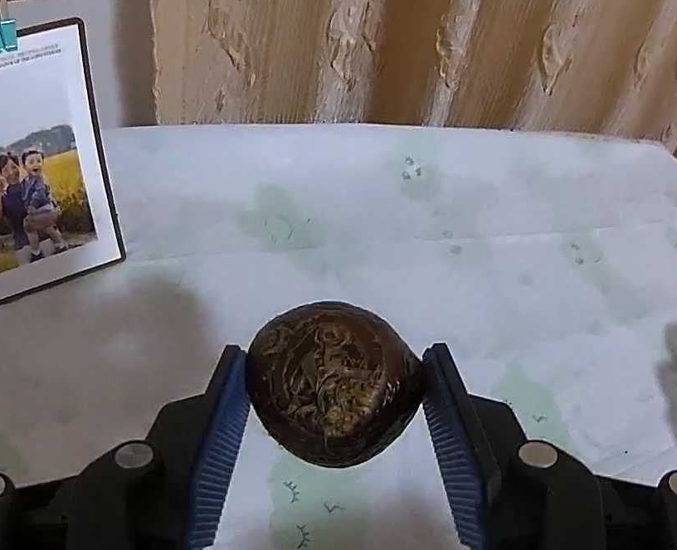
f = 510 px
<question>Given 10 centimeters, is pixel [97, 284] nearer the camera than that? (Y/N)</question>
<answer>N</answer>
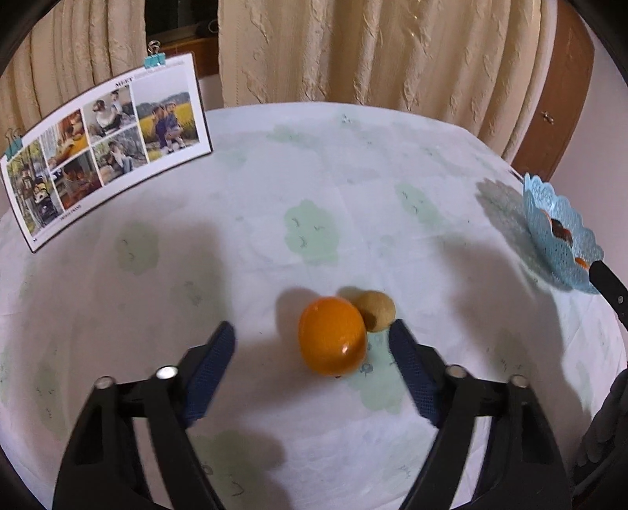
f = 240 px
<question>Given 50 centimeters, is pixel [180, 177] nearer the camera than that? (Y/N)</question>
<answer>Y</answer>
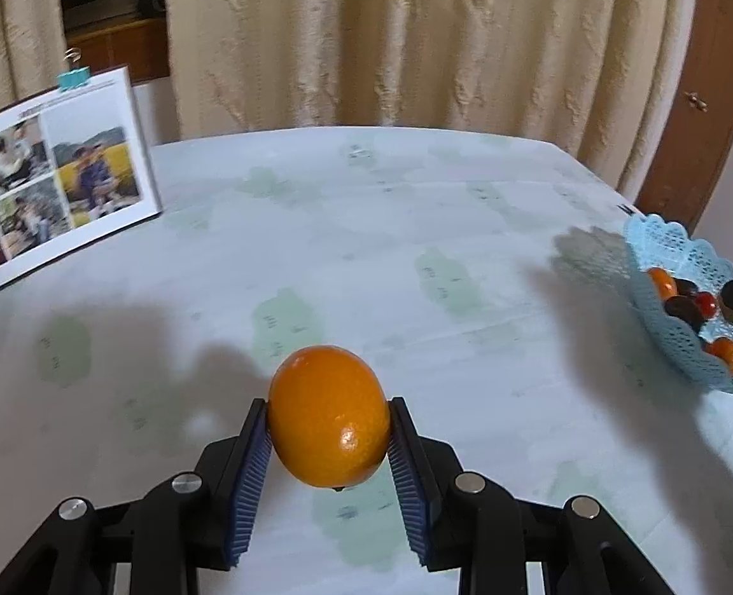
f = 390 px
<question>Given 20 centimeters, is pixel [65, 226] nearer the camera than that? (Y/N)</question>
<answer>N</answer>
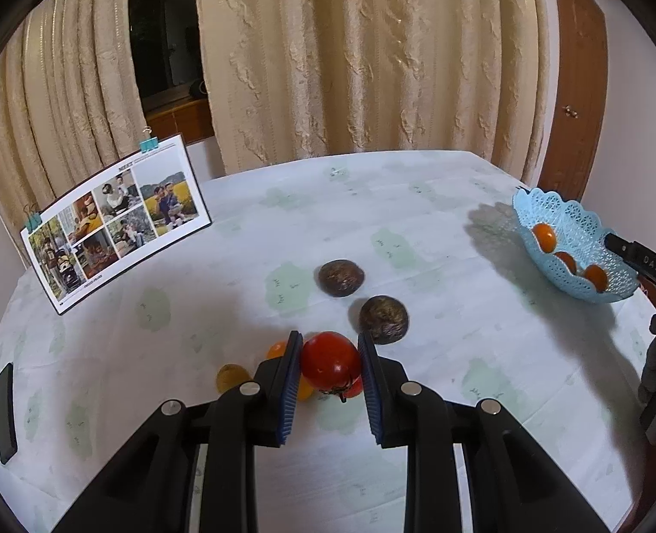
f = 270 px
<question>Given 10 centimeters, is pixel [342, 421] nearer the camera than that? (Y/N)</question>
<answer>N</answer>
